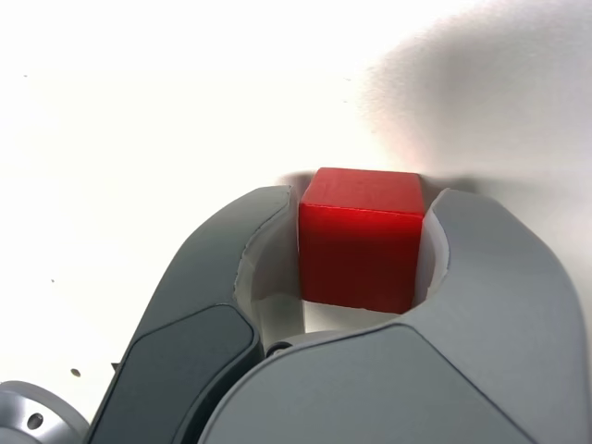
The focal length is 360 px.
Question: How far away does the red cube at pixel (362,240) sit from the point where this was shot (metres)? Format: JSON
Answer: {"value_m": 0.113}

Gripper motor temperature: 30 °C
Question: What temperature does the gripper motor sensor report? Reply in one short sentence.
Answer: The gripper motor temperature is 30 °C.

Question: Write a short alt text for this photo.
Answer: A red cube sits between the grey fingers of a gripper above a white surface.

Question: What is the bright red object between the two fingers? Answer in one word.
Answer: Cube

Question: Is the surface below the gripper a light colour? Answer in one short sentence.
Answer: Yes, the surface is white.

